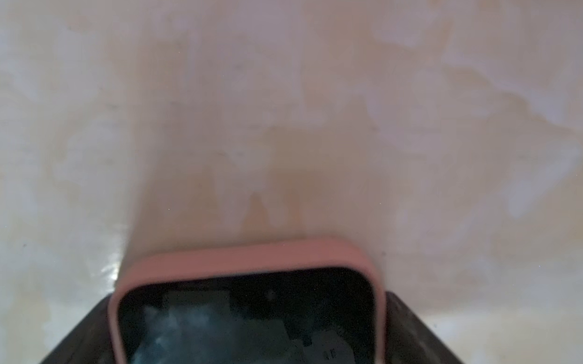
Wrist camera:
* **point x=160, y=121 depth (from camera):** 7.8 cm.
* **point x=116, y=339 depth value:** 8.7 cm.
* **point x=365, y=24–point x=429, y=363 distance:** 7.3 cm.
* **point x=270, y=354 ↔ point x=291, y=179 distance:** 4.6 cm.
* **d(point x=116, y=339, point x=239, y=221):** 4.4 cm.
